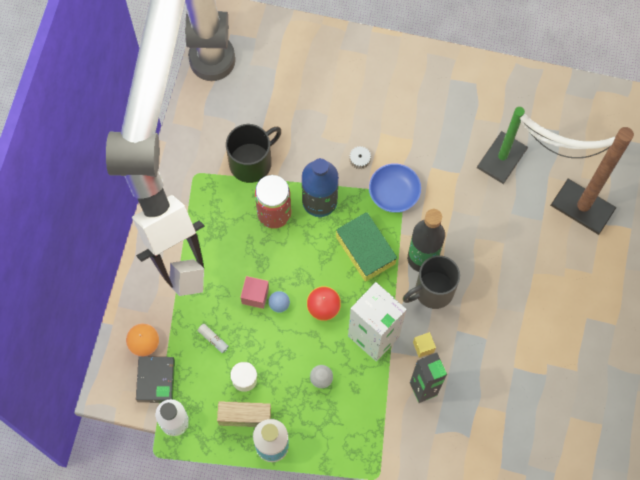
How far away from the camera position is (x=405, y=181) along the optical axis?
2.413 meters

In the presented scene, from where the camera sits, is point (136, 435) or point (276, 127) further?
point (136, 435)

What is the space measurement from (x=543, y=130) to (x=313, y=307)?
53.2cm

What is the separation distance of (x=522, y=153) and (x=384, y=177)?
27.8 centimetres

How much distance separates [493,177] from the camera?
2416mm

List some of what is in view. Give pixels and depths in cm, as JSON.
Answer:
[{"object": "bottle", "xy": [271, 440], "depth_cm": 211.1}, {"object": "block", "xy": [424, 344], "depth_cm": 227.2}]

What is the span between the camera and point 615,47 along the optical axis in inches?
138.53

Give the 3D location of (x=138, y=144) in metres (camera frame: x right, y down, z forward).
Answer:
(-0.293, -0.154, 1.982)

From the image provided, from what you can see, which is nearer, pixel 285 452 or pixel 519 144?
pixel 285 452

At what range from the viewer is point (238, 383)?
2.245m

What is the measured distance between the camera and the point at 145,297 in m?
2.339

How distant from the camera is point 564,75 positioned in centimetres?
249.7

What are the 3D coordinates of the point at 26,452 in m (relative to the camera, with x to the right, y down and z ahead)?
(-0.749, 0.543, 3.131)

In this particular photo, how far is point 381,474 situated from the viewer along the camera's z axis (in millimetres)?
2231

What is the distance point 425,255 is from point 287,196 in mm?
278

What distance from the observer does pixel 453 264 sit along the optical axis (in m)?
2.268

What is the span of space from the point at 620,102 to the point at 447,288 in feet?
1.759

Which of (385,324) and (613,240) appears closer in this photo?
(385,324)
